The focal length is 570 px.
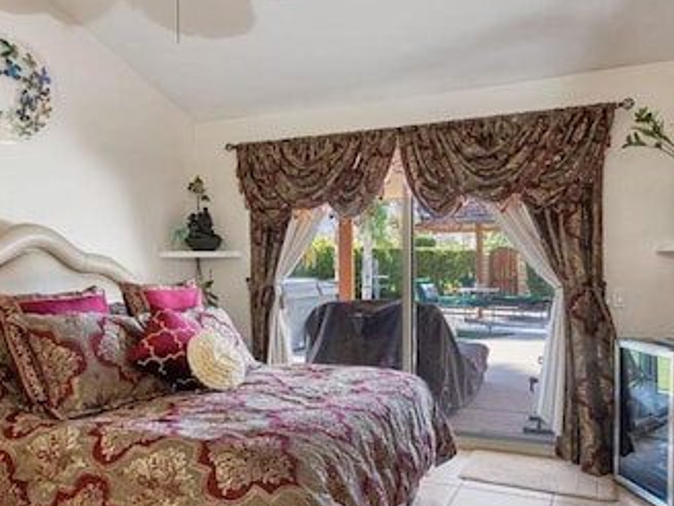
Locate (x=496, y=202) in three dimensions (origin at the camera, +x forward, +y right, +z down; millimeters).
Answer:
(3737, 1052, -323)

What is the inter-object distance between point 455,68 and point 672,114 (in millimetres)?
1331

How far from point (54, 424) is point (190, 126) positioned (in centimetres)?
312

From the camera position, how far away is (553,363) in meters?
3.64

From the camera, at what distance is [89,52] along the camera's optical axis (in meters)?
3.89

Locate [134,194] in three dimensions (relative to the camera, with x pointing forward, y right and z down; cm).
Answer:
(423, -149, -42)

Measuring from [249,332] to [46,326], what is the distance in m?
2.12

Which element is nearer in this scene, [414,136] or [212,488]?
[212,488]

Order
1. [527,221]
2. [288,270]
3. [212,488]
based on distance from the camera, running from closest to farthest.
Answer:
[212,488]
[527,221]
[288,270]

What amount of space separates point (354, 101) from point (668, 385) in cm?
274

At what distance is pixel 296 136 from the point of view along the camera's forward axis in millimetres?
4394

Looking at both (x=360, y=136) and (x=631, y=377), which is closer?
(x=631, y=377)

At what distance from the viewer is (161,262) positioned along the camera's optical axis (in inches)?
176

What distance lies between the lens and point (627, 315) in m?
3.50

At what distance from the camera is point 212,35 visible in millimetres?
3748

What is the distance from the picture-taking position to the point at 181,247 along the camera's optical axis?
4.56 meters

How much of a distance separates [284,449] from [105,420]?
0.81m

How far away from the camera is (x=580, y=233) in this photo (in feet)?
11.6

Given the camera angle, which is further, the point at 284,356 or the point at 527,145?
the point at 284,356

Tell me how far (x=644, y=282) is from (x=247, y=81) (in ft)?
9.78

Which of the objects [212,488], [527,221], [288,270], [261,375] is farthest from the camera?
[288,270]

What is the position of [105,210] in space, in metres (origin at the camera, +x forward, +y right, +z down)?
(3.97, -1.60, -0.28)

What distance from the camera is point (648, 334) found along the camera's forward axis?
3461mm
